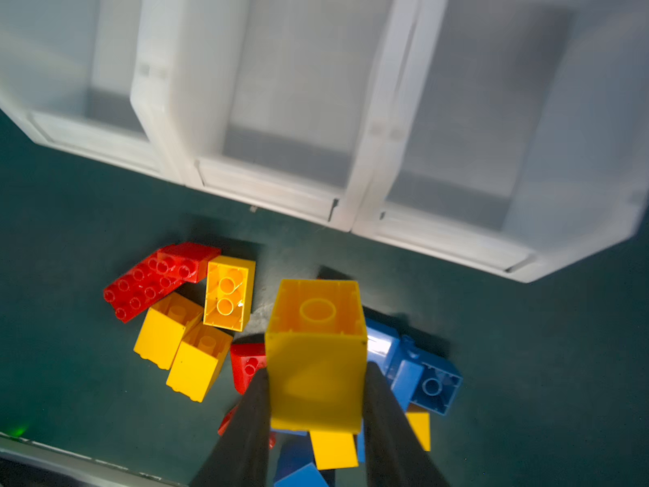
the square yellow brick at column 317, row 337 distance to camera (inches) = 3.3
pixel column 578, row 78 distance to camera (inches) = 6.8
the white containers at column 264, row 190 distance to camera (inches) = 7.0
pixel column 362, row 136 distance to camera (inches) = 5.3
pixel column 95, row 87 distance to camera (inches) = 8.0
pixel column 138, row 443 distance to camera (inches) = 10.4
